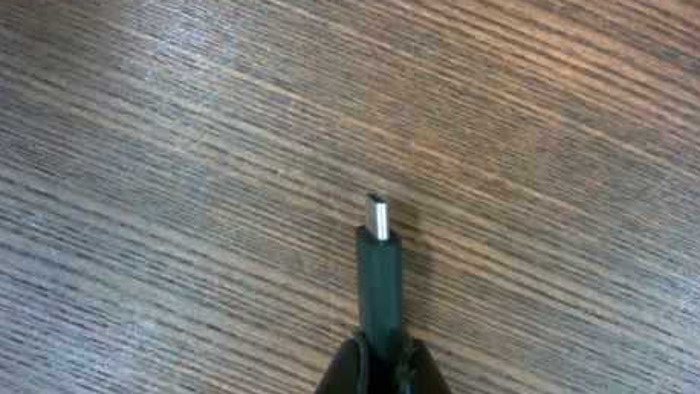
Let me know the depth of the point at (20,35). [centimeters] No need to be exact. 10 cm
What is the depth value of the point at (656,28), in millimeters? 86 mm
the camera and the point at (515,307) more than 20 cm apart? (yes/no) No
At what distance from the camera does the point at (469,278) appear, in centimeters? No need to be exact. 10 cm
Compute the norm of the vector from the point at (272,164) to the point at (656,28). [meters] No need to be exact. 0.08 m
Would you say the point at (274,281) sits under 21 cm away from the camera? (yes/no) Yes
